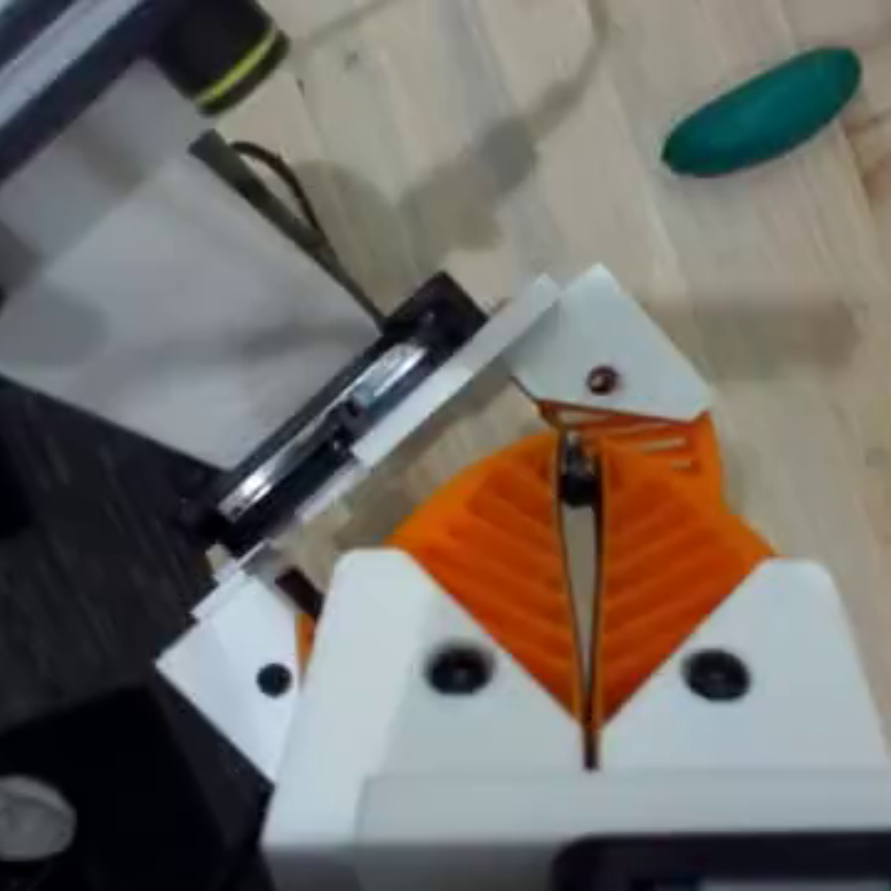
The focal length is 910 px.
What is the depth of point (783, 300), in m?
0.423
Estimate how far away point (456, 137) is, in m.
0.420
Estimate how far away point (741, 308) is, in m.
0.424
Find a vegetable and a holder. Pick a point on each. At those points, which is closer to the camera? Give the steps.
Vegetable: at (763, 112), depth ≈ 38.6 cm
Holder: at (340, 424), depth ≈ 24.4 cm
Comparison: 24.4 < 38.6
Closer to the camera: holder
